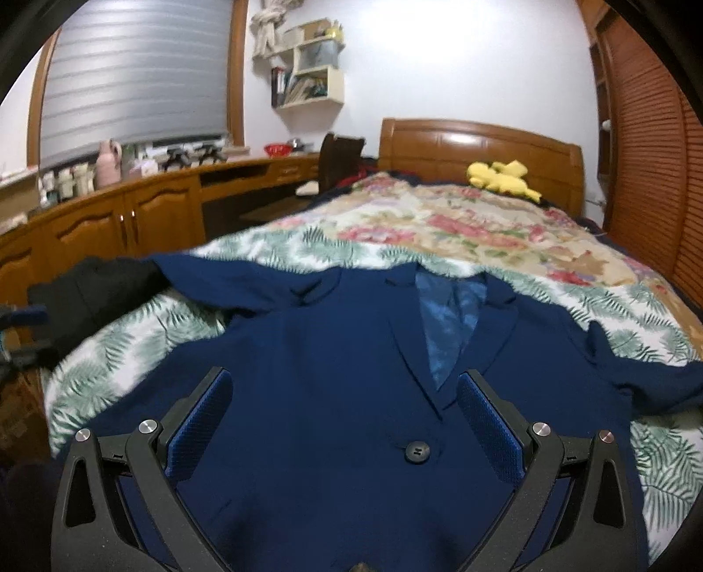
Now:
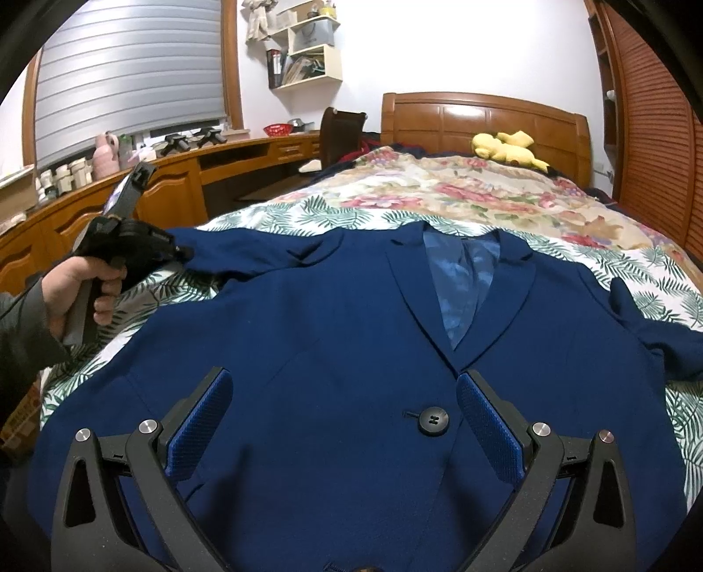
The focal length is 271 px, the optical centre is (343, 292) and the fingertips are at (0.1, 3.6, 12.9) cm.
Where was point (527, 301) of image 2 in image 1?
[507, 343]
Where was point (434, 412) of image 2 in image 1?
[418, 445]
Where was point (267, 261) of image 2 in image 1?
[271, 299]
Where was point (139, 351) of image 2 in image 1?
[157, 383]
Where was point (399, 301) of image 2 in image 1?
[390, 340]
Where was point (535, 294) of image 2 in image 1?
[516, 336]
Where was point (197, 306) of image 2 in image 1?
[206, 343]
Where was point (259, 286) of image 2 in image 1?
[263, 323]
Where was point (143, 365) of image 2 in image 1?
[161, 396]
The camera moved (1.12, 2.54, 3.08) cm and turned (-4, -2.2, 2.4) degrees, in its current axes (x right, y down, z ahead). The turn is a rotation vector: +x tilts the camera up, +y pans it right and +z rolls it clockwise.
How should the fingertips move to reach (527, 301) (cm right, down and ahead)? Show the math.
In image 1: (507, 343)
Lens distortion: too large to triangulate
Estimated depth ≈ 24.7 cm
Right of the camera ≈ 20.1 cm
Down from the camera ≈ 1.0 cm
From the fingertips = (right, down, depth) − fingertips = (20.1, 1.0, 24.7) − (0.1, 3.6, 12.9) = (20.0, -2.6, 11.8) cm
Between the fingers? no
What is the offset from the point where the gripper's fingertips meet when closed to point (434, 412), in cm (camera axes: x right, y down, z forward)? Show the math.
In image 1: (418, 445)
Lens distortion: too large to triangulate
Estimated depth ≈ 14.6 cm
Right of the camera ≈ 5.5 cm
Down from the camera ≈ 7.3 cm
From the fingertips = (right, down, depth) − fingertips = (5.5, 7.3, 14.6) − (0.1, 3.6, 12.9) = (5.4, 3.7, 1.7) cm
Between the fingers? no
